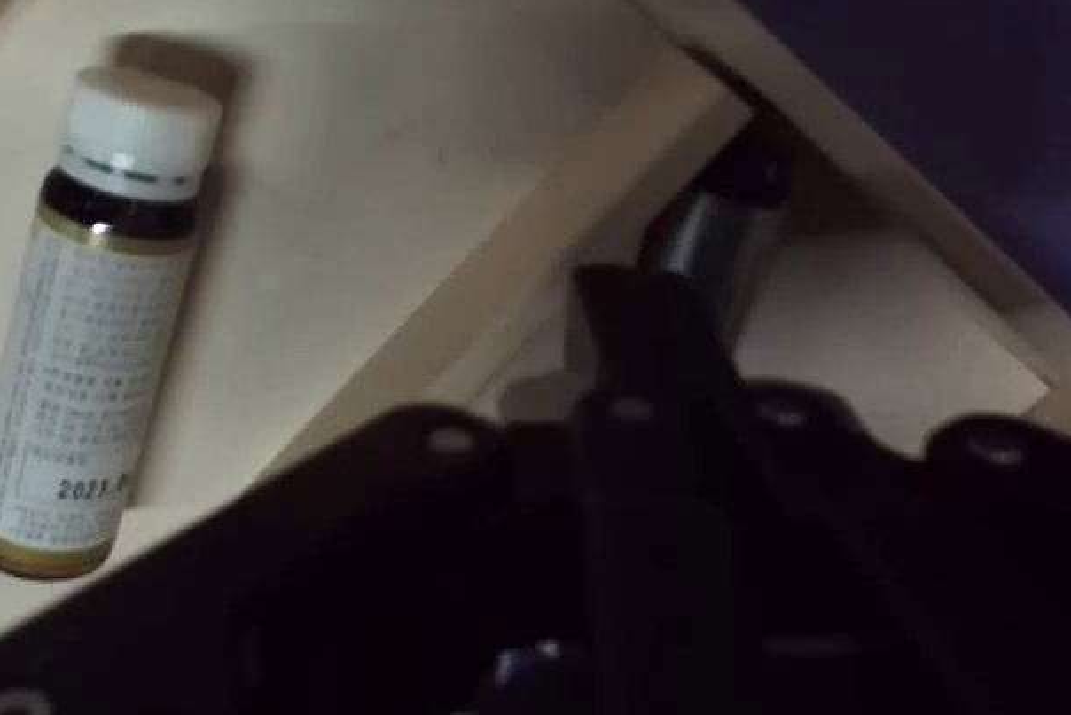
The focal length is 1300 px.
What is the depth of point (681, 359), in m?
0.141
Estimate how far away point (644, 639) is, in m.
0.087
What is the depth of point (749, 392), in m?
0.133
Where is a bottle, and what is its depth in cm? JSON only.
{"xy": [114, 233], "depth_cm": 18.5}
